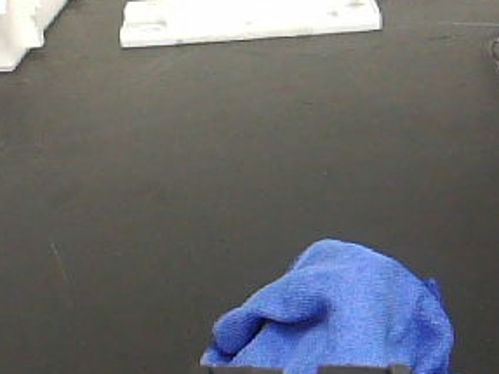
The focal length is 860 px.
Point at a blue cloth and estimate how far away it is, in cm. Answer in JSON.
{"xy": [346, 305], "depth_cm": 30.2}
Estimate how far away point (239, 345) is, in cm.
33.6
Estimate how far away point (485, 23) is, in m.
0.725
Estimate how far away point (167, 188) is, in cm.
50.9
